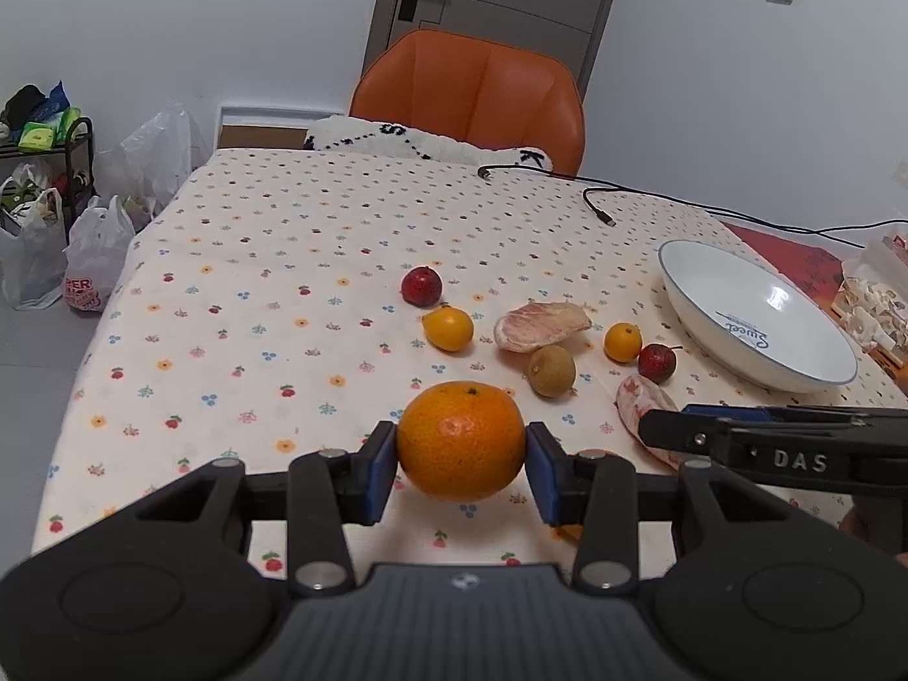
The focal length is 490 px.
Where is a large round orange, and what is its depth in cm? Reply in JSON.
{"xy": [459, 434], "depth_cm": 13.9}
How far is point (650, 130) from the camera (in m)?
1.490
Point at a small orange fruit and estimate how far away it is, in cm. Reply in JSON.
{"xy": [623, 343], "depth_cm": 29.9}
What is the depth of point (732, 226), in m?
0.735
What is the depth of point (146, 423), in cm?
18.0
